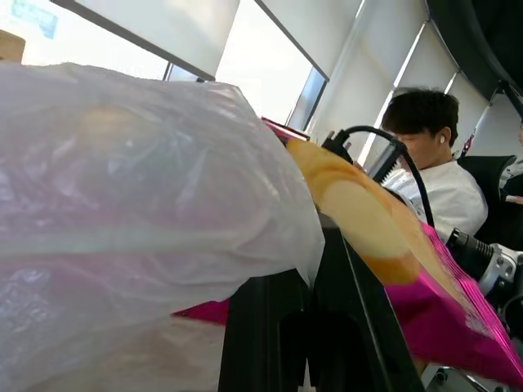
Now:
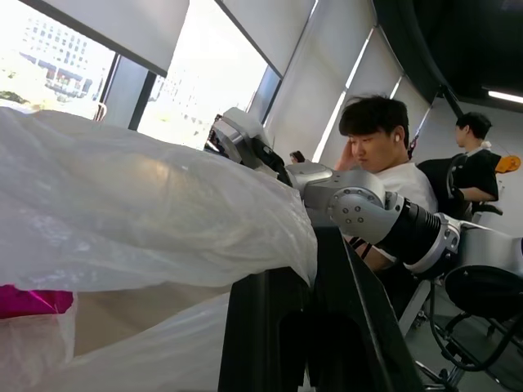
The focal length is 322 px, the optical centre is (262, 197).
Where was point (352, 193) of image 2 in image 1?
moved
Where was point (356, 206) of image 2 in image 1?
moved
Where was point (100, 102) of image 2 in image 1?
hidden
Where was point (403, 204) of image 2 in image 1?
moved
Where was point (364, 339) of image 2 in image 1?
on the gripper
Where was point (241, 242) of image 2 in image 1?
moved
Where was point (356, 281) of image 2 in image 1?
on the gripper
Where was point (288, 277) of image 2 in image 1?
on the gripper
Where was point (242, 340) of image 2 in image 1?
on the gripper
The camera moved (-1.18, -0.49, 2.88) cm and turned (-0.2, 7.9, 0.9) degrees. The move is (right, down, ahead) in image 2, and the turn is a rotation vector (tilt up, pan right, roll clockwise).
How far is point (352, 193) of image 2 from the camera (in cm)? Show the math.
Same point in image 1: it moved, so can't triangulate
Depth ≈ 28.6 cm
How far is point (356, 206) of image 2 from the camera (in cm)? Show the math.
Same point in image 1: it moved, so can't triangulate
Depth ≈ 28.6 cm
